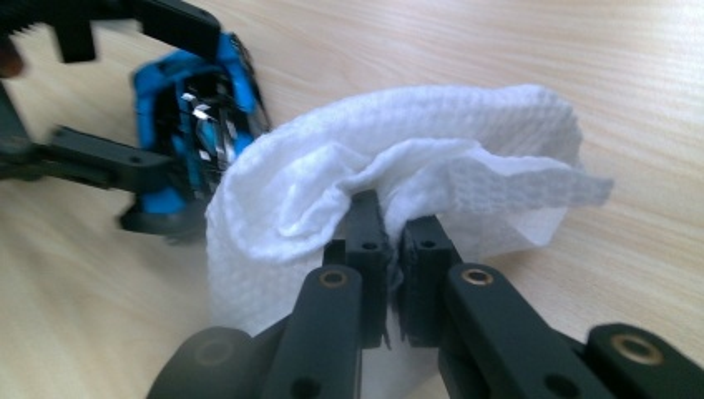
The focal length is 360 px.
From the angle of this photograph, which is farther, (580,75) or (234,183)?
(580,75)

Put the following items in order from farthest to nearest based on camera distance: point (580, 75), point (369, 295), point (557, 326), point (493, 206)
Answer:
point (580, 75)
point (557, 326)
point (493, 206)
point (369, 295)

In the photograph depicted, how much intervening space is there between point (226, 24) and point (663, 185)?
276 mm

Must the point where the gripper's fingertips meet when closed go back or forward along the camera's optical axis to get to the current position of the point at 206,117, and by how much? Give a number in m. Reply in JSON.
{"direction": "forward", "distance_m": 0.052}

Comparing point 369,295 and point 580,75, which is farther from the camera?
point 580,75

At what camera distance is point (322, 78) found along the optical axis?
0.700 feet

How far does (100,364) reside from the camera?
0.148 metres

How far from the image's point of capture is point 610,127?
6.48 inches

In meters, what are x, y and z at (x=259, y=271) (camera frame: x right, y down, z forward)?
(-0.025, 0.020, 0.098)

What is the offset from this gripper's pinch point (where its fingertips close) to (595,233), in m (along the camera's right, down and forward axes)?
(0.087, 0.007, 0.029)

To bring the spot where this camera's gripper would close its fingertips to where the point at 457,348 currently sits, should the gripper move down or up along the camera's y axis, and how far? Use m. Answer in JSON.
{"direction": "down", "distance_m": 0.021}

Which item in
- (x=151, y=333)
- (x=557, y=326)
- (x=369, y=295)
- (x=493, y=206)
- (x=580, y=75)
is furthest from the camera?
(x=580, y=75)

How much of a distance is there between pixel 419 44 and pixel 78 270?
0.717 ft

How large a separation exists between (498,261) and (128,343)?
15.6 cm

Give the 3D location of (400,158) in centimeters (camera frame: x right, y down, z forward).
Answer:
(1.2, -1.0, 8.9)

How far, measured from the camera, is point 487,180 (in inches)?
3.51

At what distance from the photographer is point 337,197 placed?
3.55 inches

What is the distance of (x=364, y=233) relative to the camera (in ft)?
0.244

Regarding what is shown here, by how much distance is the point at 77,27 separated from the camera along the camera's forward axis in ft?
0.546

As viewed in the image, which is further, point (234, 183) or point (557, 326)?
point (557, 326)

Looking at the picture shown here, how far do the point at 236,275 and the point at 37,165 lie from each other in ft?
0.299

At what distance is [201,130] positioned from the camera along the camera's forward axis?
162 millimetres

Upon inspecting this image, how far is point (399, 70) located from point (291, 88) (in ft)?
0.210

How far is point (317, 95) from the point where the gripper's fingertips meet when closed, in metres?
0.118

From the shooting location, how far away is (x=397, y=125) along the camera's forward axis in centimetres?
9.3

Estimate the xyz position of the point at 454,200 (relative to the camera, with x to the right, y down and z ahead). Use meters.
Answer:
(0.026, 0.000, 0.091)

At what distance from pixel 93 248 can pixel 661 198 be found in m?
0.257
